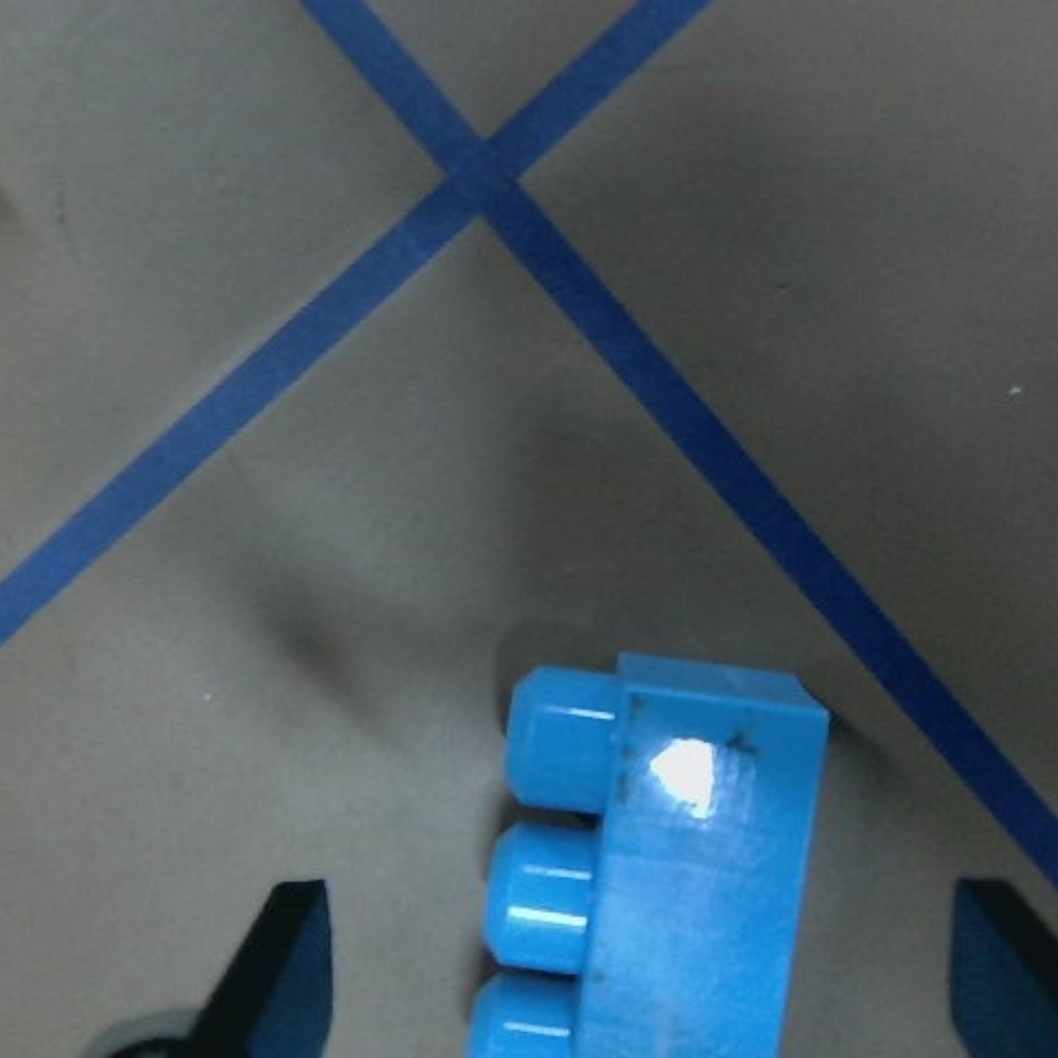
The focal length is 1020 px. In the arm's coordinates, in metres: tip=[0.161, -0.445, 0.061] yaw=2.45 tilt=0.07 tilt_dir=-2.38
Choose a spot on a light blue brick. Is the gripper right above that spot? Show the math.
Light blue brick: at (660, 882)
Going straight down, the gripper lands at: (636, 843)
Error right in the picture ≈ 0.004 m
Error up in the picture ≈ -0.007 m
Picture right, in the arm's axes = (cos(yaw), sin(yaw)) = (cos(2.45), sin(2.45)) = (-0.770, 0.638)
Picture up, in the arm's axes = (-sin(yaw), cos(yaw)) = (-0.638, -0.770)
Move = error right * picture right + error up * picture up = 0.004 * (-0.770, 0.638) + (-0.007) * (-0.638, -0.770) = (0.001, 0.008) m
Goal = tip + move = (0.161, -0.445) + (0.001, 0.008) = (0.162, -0.437) m
Distance to move = sqrt(0.001^2 + 0.008^2) = 0.008 m
Lined up (within 0.02 m)? 0.008 < 0.02, so yes
